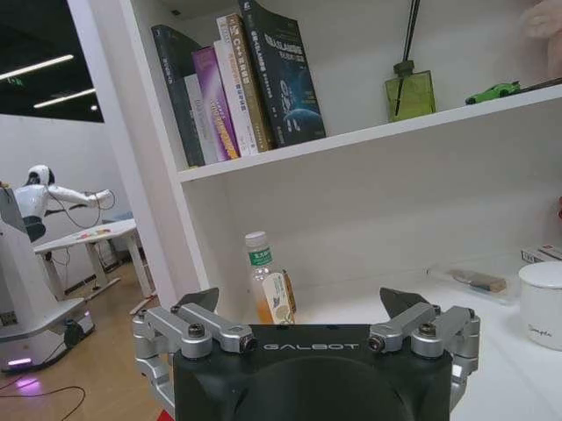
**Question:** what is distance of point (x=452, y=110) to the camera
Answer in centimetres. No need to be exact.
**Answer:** Approximately 46 centimetres

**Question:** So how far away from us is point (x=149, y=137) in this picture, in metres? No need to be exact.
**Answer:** Approximately 0.81 metres

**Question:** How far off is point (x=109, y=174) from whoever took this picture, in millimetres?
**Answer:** Approximately 4868 millimetres

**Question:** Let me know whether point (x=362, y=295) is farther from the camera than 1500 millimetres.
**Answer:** No

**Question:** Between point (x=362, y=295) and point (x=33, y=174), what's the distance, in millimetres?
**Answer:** Approximately 2789 millimetres

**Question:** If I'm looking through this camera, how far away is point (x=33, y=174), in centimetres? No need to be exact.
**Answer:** Approximately 258 centimetres

